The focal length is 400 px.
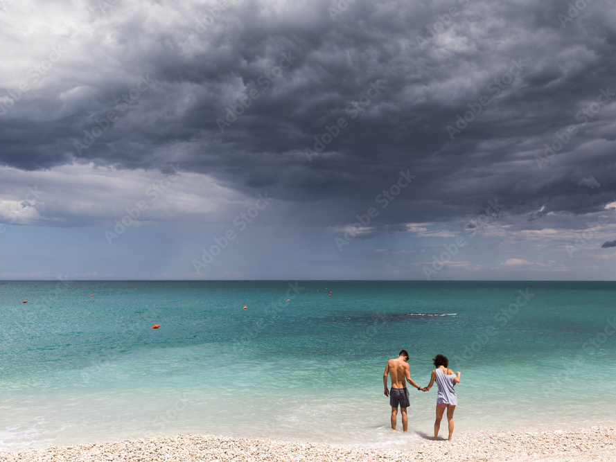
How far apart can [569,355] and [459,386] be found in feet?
38.7

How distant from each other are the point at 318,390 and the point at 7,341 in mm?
26001

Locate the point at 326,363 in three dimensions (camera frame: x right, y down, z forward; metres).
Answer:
(0.94, 7.09, 21.48)

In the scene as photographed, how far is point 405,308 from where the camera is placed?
64081 mm

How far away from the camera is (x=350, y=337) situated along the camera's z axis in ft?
105

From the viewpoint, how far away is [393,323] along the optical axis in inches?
1640

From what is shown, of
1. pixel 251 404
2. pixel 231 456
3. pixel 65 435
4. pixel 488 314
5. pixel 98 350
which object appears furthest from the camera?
pixel 488 314

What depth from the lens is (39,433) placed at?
1124 centimetres

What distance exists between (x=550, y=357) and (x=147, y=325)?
34.8 meters

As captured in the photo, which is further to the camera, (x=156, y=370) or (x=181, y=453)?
(x=156, y=370)

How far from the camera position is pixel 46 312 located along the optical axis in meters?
56.1

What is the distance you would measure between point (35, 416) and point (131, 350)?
44.7 ft

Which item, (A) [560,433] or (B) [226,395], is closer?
(A) [560,433]

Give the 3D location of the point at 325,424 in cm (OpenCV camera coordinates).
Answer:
(52, 594, 1239)

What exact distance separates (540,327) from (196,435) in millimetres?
37997

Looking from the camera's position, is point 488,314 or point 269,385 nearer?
point 269,385

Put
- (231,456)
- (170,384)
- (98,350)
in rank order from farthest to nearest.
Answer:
1. (98,350)
2. (170,384)
3. (231,456)

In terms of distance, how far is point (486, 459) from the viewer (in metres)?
9.42

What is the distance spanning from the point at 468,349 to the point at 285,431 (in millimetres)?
18538

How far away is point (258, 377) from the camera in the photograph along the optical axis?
733 inches

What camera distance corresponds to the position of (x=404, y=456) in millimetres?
9485

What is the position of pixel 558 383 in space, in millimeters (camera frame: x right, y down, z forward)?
(10792, 6589, 17720)

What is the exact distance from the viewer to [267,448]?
976 cm
